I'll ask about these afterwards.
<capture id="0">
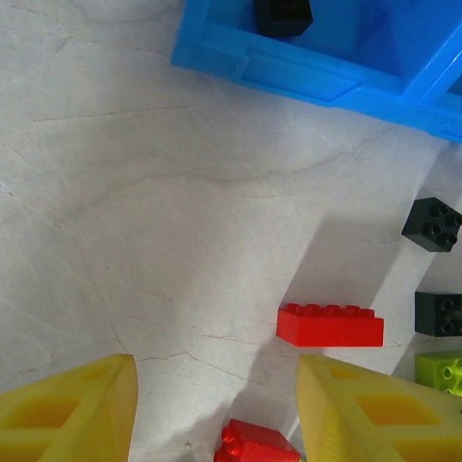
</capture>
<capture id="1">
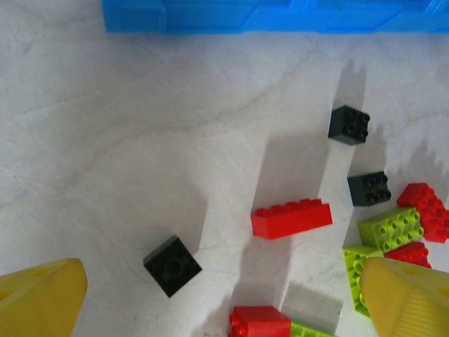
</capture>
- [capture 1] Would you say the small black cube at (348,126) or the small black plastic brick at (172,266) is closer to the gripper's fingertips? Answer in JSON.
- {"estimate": "small black plastic brick"}
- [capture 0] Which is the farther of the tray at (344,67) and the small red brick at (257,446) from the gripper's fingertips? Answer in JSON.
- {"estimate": "tray"}
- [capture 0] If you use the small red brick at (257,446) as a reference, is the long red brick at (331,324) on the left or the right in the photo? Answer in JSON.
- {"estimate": "right"}
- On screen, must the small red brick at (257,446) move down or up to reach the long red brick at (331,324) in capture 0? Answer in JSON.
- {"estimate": "up"}
